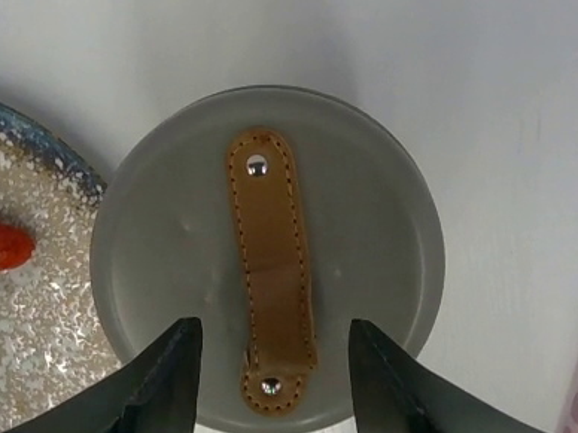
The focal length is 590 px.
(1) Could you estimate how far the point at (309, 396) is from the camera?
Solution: 17.1 cm
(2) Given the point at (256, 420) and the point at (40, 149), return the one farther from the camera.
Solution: the point at (40, 149)
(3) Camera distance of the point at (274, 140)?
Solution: 15.8 cm
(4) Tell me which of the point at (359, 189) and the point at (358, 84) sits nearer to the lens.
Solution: the point at (359, 189)
